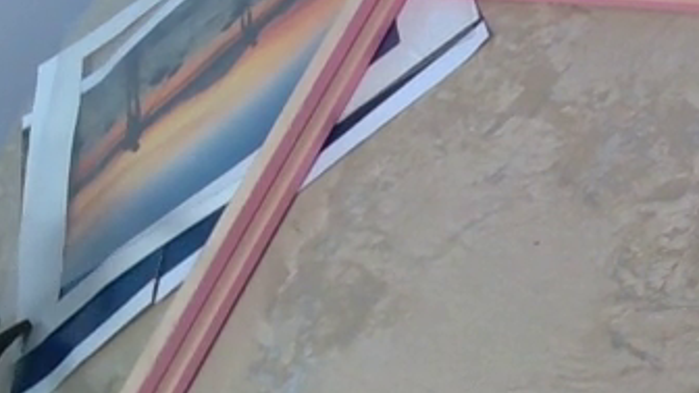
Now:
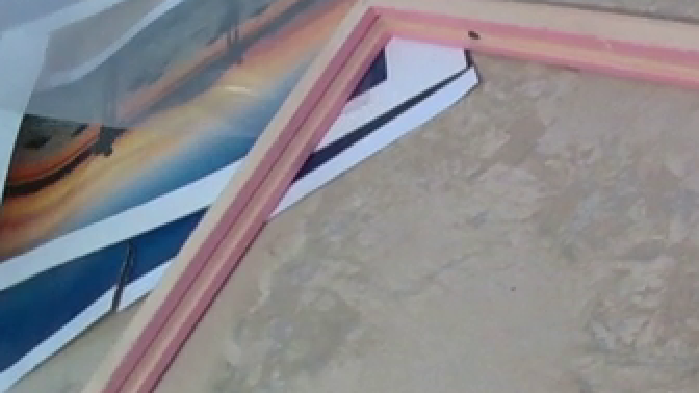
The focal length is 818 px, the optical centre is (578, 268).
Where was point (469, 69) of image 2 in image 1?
[480, 23]
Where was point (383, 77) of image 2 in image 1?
[397, 41]
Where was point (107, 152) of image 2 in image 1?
[134, 148]
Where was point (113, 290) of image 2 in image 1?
[152, 282]
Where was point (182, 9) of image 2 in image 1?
out of view
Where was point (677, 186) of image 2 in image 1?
out of view
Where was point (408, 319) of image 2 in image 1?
[434, 283]
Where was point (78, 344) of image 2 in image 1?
[120, 338]
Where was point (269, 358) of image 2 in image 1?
[301, 336]
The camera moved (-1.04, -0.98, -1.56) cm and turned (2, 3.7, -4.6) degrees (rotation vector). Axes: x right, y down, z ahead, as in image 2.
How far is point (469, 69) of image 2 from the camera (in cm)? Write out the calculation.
Match in image 1: (480, 23)
Lens distortion: small
Without the rotation = (480, 23) rotated by (-2, -3.7, 4.6) degrees = (446, 43)
Shift in y = 43 − 69 = -26 px
Pixels from centre = 43 − 268 = -225 px
Depth = (focal length × move down − pixels from centre × move ahead) / shift = (818 × (-0.98) − (-225) × (-1.56)) / (-26) = (-801.64 − 351) / (-26) = -1152.64 / (-26) = 44.3 cm
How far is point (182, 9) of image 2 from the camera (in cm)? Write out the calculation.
Match in image 1: out of view, so can't triangulate
Depth ≈ 62.7 cm
